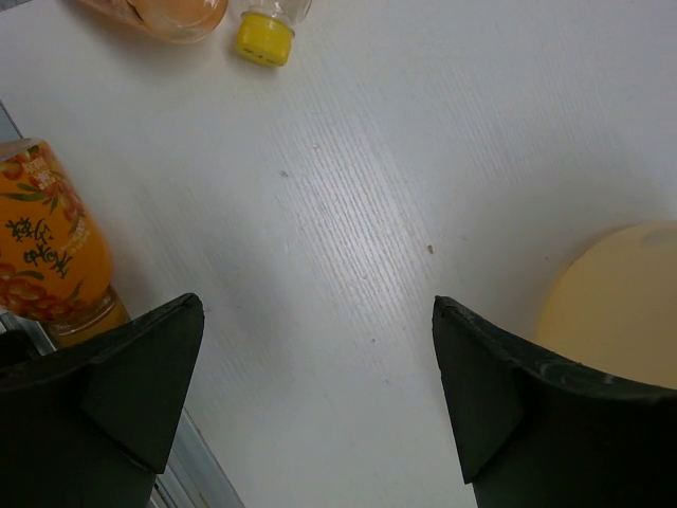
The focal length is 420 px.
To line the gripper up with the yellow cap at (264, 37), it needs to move 34mm to the left.
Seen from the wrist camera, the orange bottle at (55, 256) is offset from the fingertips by 131mm to the left.
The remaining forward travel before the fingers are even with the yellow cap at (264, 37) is 171mm.
